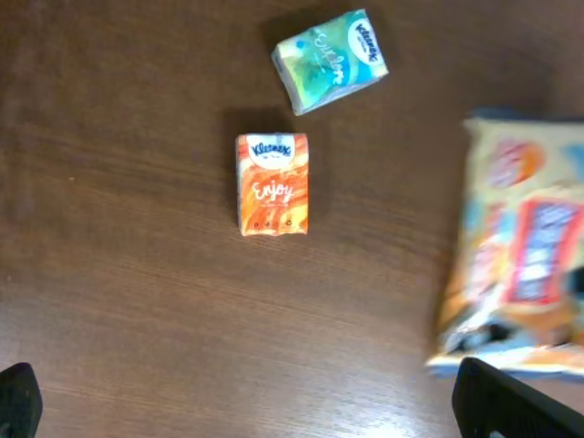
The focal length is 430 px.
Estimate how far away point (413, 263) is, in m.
0.36
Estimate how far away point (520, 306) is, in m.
0.37
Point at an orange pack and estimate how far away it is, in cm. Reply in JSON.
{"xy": [273, 185], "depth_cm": 31.0}
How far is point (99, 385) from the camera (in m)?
0.34
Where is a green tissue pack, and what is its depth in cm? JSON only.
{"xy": [331, 59], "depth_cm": 30.7}
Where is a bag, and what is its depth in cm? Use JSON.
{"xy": [537, 261], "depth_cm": 36.6}
